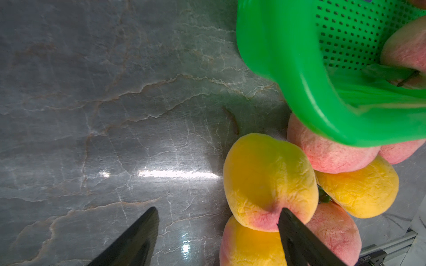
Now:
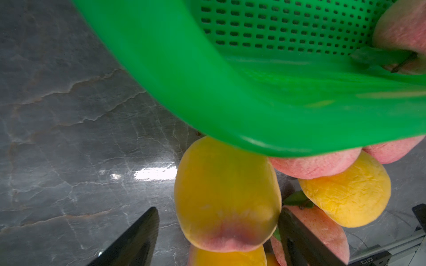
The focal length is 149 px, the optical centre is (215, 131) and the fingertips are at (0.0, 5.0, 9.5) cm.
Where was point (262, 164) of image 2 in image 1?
[303, 158]
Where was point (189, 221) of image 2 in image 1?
[245, 198]
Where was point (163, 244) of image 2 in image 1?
[196, 233]
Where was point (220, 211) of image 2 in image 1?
[273, 191]
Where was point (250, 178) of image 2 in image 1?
[297, 168]
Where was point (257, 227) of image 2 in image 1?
[301, 208]
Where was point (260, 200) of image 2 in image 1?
[304, 186]
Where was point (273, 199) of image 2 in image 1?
[312, 188]
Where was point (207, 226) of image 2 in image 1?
[260, 203]
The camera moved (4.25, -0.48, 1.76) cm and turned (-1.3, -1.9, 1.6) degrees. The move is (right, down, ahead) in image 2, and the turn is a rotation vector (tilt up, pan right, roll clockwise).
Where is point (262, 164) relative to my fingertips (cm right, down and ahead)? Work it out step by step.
Same point in image 1: (303, 158)
Lens distortion: small
Corrected for the turn = (303, 158) rotated by (1.3, 1.9, -1.6) degrees = (310, 152)
Shift in x = 310 − 262 = 48 px
Pixels from centre = 310 − 215 = 95 px
Depth = (focal length × move right − pixels from centre × move ahead) ÷ shift = (149 × 4.25 − 95 × 1.76) ÷ 48 = (633.25 − 167.2) ÷ 48 = 466.05 ÷ 48 = 9.7 cm
Right of the camera ≈ 3.0 cm
Down from the camera ≈ 2.0 cm
Offset = (right, down, depth) − fingertips = (3.0, 2.0, 9.7) − (0.0, 5.0, 9.5) = (3.0, -3.0, 0.2) cm
If I closed now, would that point be between the fingertips? no
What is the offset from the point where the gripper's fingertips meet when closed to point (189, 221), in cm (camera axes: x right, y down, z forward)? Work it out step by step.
Same point in image 1: (245, 198)
Lens distortion: small
Corrected for the turn = (245, 198) rotated by (1.3, 1.9, -1.6) degrees = (252, 194)
Shift in x = 252 − 189 = 63 px
Pixels from centre = 252 − 215 = 37 px
Depth = (focal length × move right − pixels from centre × move ahead) ÷ shift = (149 × 4.25 − 37 × 1.76) ÷ 63 = (633.25 − 65.12) ÷ 63 = 568.13 ÷ 63 = 9.0 cm
Right of the camera ≈ -1.6 cm
Down from the camera ≈ 5.1 cm
Offset = (right, down, depth) − fingertips = (-1.6, 5.1, 9.0) − (0.0, 5.0, 9.5) = (-1.6, 0.1, -0.5) cm
If I closed now, would that point be between the fingertips? yes
